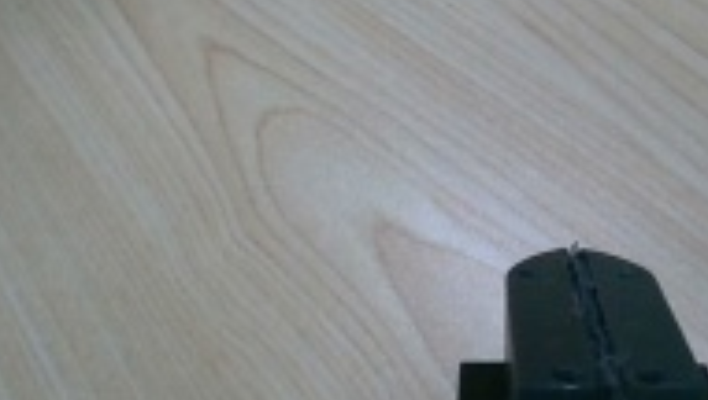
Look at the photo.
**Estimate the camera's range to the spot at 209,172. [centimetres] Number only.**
18.4

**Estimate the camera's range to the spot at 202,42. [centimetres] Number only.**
20.7

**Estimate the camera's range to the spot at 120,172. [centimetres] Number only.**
19.2

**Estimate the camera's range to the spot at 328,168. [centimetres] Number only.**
17.5

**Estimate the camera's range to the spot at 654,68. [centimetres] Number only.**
16.3

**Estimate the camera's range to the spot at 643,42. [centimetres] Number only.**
16.7

